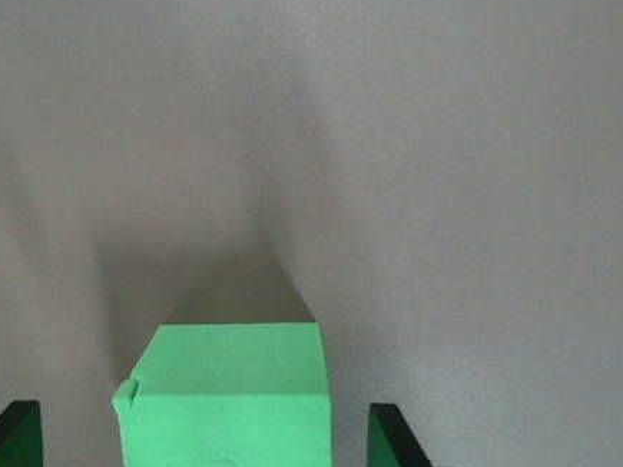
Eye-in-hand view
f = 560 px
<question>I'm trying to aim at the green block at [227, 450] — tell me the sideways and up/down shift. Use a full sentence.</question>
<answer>Aligning the claw with the green block at [227, 450] in the end effector's frame takes 0.3 inches to the right and 0.1 inches down.</answer>
